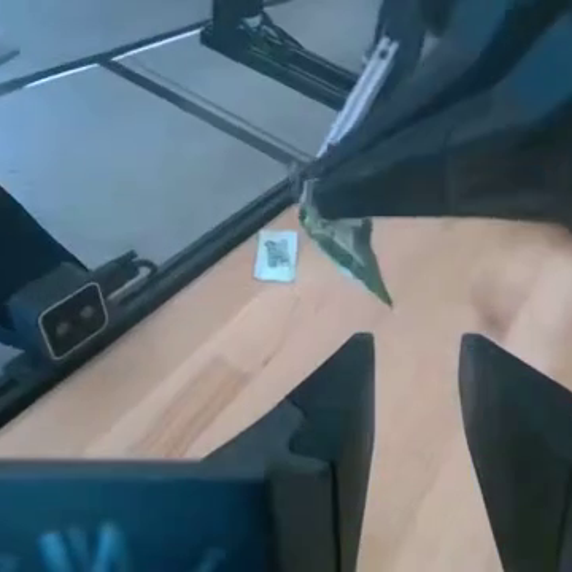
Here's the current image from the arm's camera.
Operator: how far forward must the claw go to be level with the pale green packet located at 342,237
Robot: Around 4.2 centimeters to go.
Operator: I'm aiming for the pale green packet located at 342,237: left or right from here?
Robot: Left.
